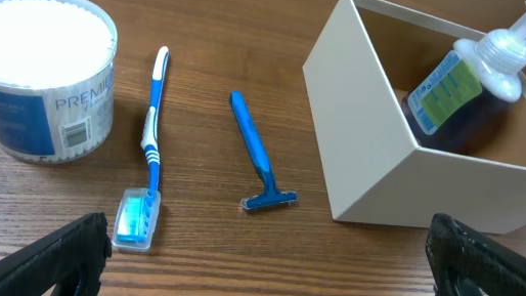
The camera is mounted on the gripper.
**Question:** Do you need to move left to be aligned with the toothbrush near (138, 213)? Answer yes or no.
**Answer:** yes

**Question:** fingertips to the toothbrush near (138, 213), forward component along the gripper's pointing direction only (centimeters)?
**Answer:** about 8.8 cm

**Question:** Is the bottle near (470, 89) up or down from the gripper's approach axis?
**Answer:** down

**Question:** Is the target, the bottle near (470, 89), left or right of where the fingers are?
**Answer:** right

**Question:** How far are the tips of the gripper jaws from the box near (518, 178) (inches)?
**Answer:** about 8.5 in

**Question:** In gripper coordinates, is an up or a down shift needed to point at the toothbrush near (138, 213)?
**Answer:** down

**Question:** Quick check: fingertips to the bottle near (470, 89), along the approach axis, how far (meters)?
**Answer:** about 0.214 m

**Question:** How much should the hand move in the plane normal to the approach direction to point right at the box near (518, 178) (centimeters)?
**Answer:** right 17.1 cm and down 6.8 cm

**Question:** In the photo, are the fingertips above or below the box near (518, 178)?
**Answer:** below

